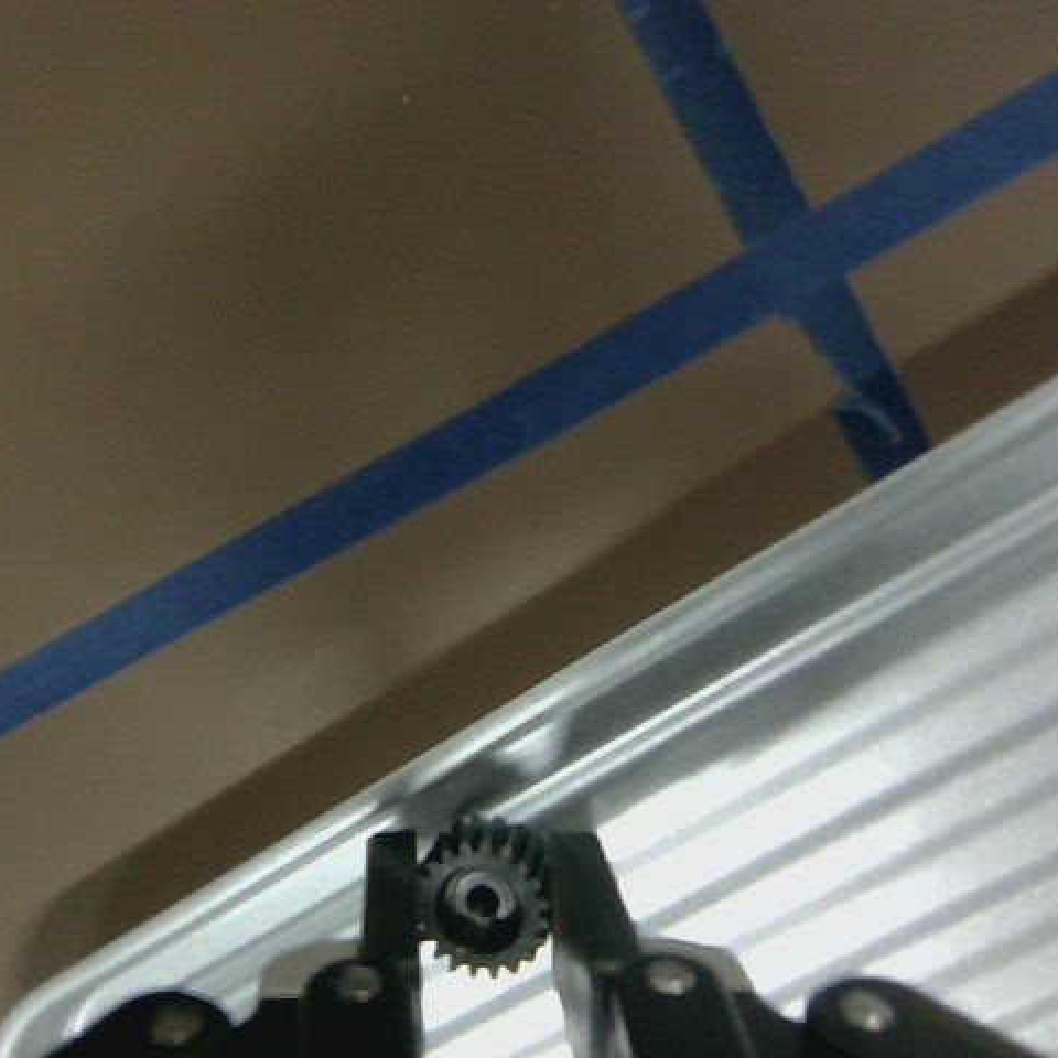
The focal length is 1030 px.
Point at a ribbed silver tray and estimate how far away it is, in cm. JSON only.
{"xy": [836, 765], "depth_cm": 15.3}
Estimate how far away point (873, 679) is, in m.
0.150
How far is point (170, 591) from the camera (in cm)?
16.8
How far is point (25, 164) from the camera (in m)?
0.160
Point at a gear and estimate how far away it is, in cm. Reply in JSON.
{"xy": [483, 913], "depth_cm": 14.9}
